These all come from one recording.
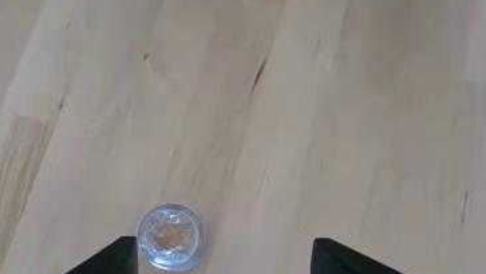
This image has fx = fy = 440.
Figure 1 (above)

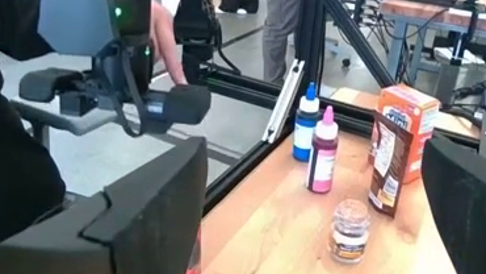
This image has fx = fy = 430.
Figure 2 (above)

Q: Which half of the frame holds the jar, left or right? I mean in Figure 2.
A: right
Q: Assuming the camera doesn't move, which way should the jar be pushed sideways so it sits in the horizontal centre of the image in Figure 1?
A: right
